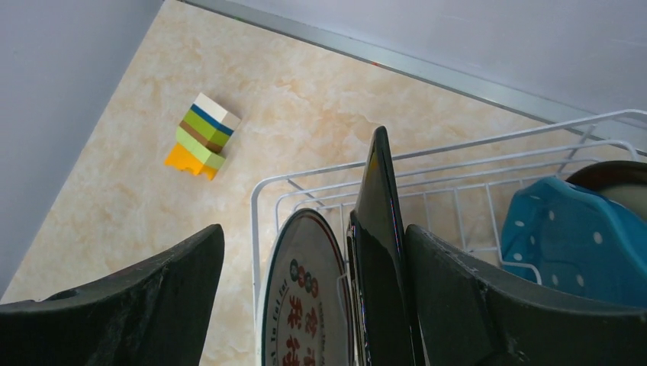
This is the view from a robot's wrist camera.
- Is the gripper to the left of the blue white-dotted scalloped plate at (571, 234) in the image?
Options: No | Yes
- Yes
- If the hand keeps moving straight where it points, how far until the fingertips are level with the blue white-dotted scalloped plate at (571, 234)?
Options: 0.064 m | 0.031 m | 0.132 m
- 0.031 m
